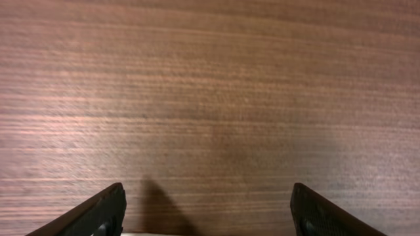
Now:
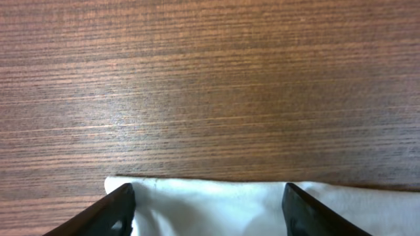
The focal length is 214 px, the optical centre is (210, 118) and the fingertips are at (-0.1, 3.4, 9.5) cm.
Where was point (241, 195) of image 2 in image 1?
out of view
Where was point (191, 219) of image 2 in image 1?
out of view
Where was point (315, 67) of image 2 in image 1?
[254, 140]
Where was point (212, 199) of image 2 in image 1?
out of view
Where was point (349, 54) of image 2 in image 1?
[279, 131]
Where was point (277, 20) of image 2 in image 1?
[226, 98]
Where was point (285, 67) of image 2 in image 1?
[231, 137]
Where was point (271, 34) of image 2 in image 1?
[221, 109]
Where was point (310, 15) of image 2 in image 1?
[252, 97]
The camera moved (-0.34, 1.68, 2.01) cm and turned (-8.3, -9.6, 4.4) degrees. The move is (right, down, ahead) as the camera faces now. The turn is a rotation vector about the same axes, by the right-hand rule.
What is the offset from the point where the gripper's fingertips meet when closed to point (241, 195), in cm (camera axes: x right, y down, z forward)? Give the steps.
Match in image 1: out of view, so can't triangulate
Depth ≈ 10.2 cm
Right of the camera = (x - centre x) × depth / focal length = (241 - 210) × 10.2 / 214 = 1.5 cm
Down from the camera = (y - centre y) × depth / focal length = (195 - 118) × 10.2 / 214 = 3.7 cm
Offset = (right, down, depth) - fingertips = (1.5, 3.7, 10.2) - (-0.1, 3.4, 9.5) = (1.6, 0.3, 0.7) cm
Would the fingertips close on that exact spot? yes
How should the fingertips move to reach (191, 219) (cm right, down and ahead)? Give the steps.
Match in image 1: out of view, so can't triangulate
Depth ≈ 10.3 cm
Right of the camera = (x - centre x) × depth / focal length = (191 - 210) × 10.3 / 214 = -0.9 cm
Down from the camera = (y - centre y) × depth / focal length = (219 - 118) × 10.3 / 214 = 4.9 cm
Offset = (right, down, depth) - fingertips = (-0.9, 4.9, 10.3) - (-0.1, 3.4, 9.5) = (-0.8, 1.5, 0.8) cm
Would the fingertips close on that exact spot? maybe
